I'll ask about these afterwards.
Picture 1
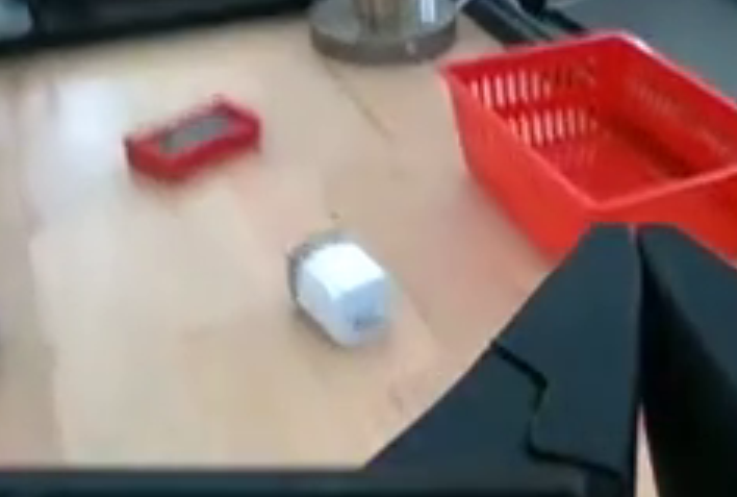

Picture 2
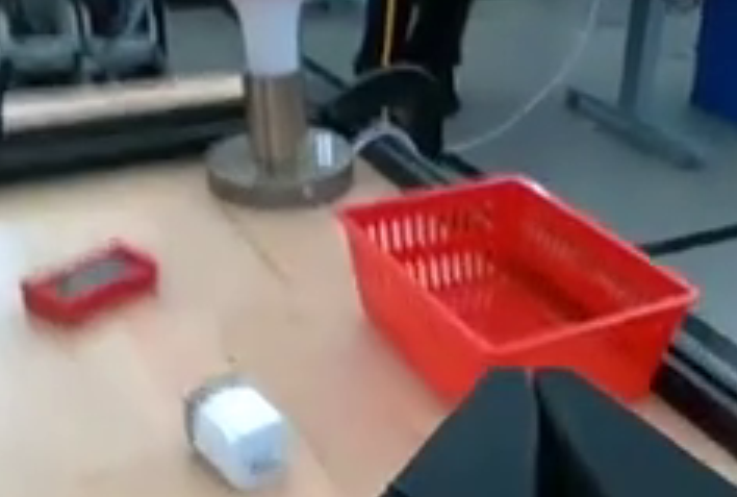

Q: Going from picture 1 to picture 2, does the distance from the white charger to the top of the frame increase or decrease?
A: increase
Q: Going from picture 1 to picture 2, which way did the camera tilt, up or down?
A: up
